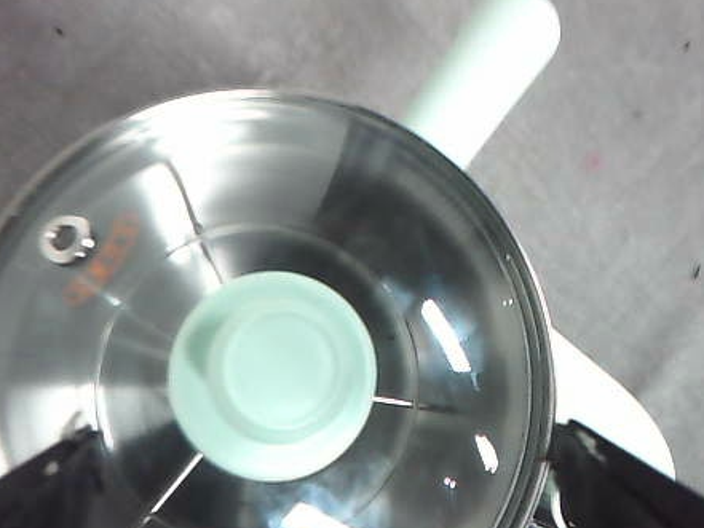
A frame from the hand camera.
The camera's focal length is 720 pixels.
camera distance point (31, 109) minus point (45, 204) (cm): 14.9
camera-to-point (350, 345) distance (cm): 16.2
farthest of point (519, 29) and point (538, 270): point (538, 270)
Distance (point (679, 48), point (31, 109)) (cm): 33.6
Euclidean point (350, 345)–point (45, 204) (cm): 8.9
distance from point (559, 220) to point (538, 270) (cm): 2.9
